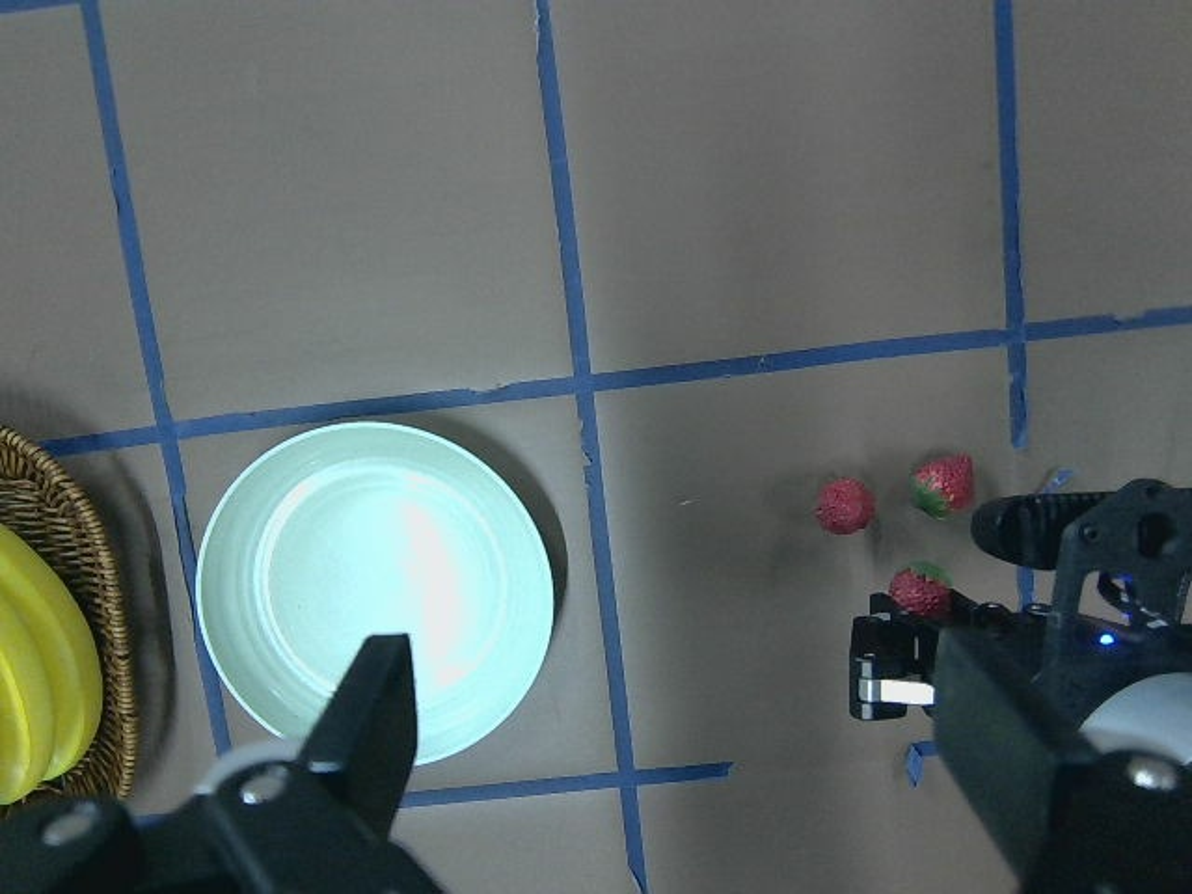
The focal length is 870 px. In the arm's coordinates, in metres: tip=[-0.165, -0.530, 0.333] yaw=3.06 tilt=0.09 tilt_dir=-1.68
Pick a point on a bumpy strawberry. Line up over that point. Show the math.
Bumpy strawberry: at (941, 483)
Going straight down, the gripper lands at: (644, 442)
Gap right in the image ≈ 0.157 m
Gap up in the image ≈ -0.021 m
Image right, in the arm's axes = (cos(yaw), sin(yaw)) = (cos(3.06), sin(3.06)) = (-0.997, 0.082)
Image up, in the arm's axes = (-sin(yaw), cos(yaw)) = (-0.082, -0.997)
Move = gap right × image right + gap up × image up = 0.157 × (-0.997, 0.082) + (-0.021) × (-0.082, -0.997) = (-0.155, 0.034) m
Target = tip + move = (-0.165, -0.530) + (-0.155, 0.034) = (-0.320, -0.496) m
Distance to move = √((-0.155)² + 0.034²) = 0.159 m
Lined up already (within 0.02 m)? 0.159 ≥ 0.02, so no
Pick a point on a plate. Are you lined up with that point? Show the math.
Plate: at (365, 529)
Going straight down, the gripper lands at: (644, 442)
Gap right in the image ≈ -0.158 m
Gap up in the image ≈ -0.047 m
Image right, in the arm's axes = (cos(yaw), sin(yaw)) = (cos(3.06), sin(3.06)) = (-0.997, 0.082)
Image up, in the arm's axes = (-sin(yaw), cos(yaw)) = (-0.082, -0.997)
Move = gap right × image right + gap up × image up = -0.158 × (-0.997, 0.082) + (-0.047) × (-0.082, -0.997) = (0.161, 0.034) m
Target = tip + move = (-0.165, -0.530) + (0.161, 0.034) = (-0.004, -0.496) m
Distance to move = √(0.161² + 0.034²) = 0.165 m
Lined up (within 0.02 m)? 0.165 ≥ 0.02, so no
